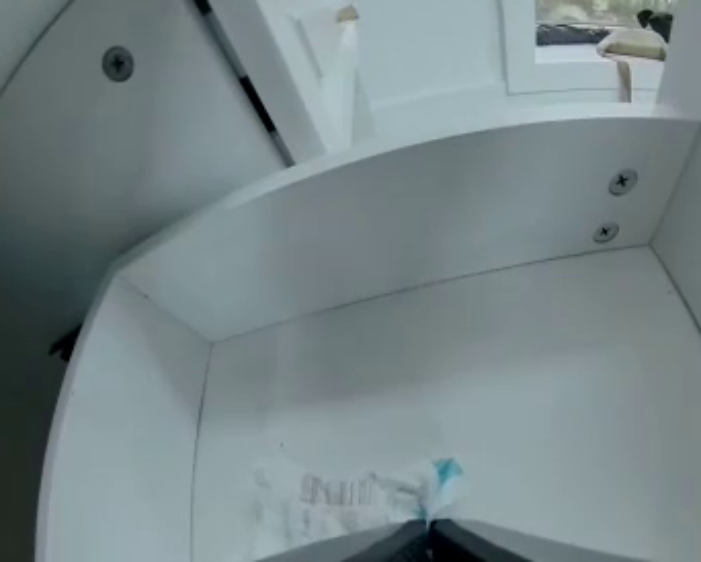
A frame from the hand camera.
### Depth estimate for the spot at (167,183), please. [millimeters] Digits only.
150

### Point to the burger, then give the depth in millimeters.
Burger not visible.

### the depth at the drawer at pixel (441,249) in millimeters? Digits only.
148

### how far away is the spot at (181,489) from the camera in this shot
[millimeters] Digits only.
134

